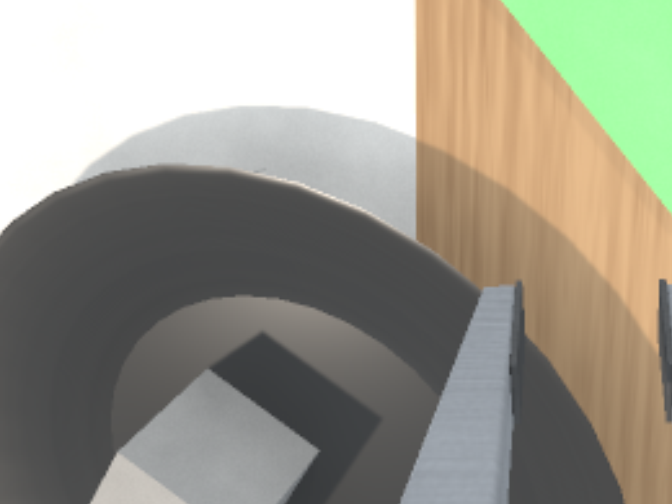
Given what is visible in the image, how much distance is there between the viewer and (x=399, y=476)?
0.350 metres

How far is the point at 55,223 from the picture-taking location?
345mm

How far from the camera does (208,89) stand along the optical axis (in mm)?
327

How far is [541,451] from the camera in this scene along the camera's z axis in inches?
12.16

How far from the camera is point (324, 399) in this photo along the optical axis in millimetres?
351

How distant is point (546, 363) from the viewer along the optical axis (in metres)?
0.286

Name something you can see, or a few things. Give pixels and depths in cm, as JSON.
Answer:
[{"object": "block", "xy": [192, 497], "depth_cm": 33.1}, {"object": "plate", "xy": [314, 360], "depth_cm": 34.6}]

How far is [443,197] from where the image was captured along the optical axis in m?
0.305
